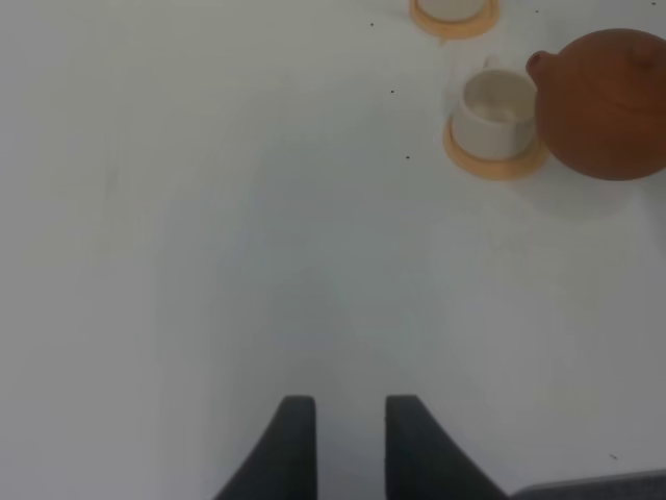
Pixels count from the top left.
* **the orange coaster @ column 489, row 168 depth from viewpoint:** 43.8 cm
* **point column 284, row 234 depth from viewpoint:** 43.2 cm
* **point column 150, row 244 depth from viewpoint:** 43.7 cm
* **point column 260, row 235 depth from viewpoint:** 43.3 cm
